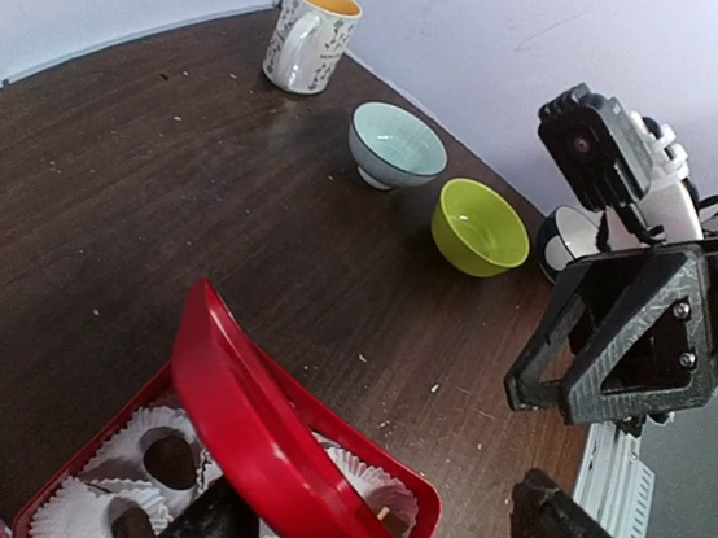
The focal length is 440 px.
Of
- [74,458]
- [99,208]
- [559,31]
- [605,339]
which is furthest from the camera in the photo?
[559,31]

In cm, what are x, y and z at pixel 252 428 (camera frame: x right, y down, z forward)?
(-1.8, 2.6, 6.8)

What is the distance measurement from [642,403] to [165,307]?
295mm

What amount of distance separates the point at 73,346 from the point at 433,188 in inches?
16.21

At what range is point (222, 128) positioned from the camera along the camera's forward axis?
1.377ft

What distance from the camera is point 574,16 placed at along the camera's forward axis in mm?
473

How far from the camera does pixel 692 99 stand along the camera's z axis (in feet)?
1.45

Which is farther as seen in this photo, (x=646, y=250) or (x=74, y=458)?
(x=74, y=458)

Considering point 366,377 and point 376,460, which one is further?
point 366,377

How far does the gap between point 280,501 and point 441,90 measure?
2.225 feet

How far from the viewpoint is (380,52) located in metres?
0.66

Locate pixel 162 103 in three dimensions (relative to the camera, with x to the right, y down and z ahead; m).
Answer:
(-0.208, -0.173, 0.405)

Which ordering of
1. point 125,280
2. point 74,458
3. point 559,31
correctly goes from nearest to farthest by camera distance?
point 74,458
point 125,280
point 559,31

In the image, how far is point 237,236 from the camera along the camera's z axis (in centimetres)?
35.8

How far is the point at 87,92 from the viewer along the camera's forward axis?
0.37m

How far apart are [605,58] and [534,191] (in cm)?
24.3

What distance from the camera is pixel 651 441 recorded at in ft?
1.40

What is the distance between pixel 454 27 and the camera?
0.57 metres

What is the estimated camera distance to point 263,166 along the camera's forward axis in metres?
0.41

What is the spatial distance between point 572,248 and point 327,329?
303 mm

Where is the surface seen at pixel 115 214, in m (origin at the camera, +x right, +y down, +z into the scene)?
(-0.199, -0.044, 0.317)

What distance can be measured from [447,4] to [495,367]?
1.688 feet
